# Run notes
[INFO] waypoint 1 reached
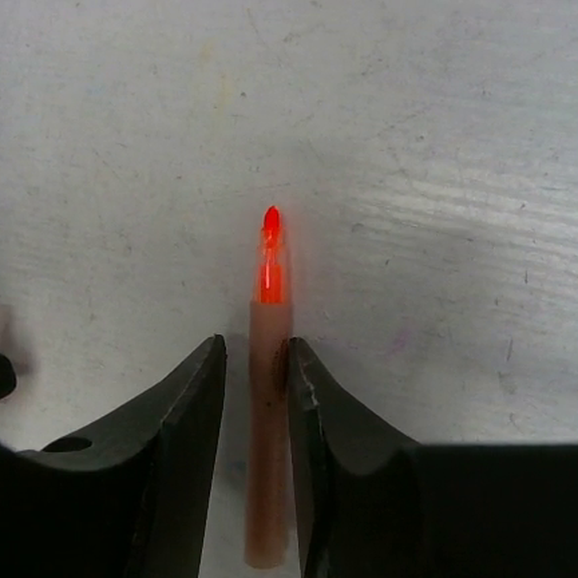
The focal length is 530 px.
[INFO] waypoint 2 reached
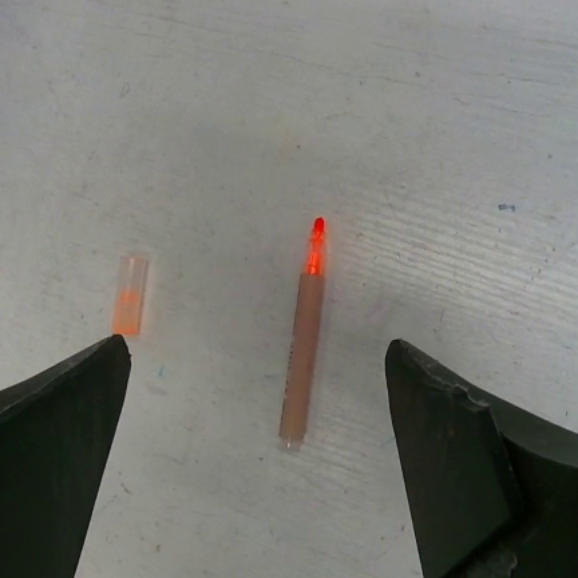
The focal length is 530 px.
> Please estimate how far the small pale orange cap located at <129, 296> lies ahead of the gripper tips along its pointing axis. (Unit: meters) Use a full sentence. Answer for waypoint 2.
Along where the gripper points, the separation between its tips and the small pale orange cap located at <129, 296> is 0.08 m.
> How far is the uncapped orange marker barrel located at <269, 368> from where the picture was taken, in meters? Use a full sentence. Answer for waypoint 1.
The z-distance from the camera to the uncapped orange marker barrel located at <269, 368> is 0.15 m.
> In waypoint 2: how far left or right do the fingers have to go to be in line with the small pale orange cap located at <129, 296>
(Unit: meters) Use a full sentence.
Laterally, the small pale orange cap located at <129, 296> lies away from the gripper tips by 0.07 m left.
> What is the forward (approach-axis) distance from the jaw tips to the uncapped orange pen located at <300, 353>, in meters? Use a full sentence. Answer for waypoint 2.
Ignoring sideways offset, the uncapped orange pen located at <300, 353> is ahead of the fingertips along the approach axis by 0.05 m.
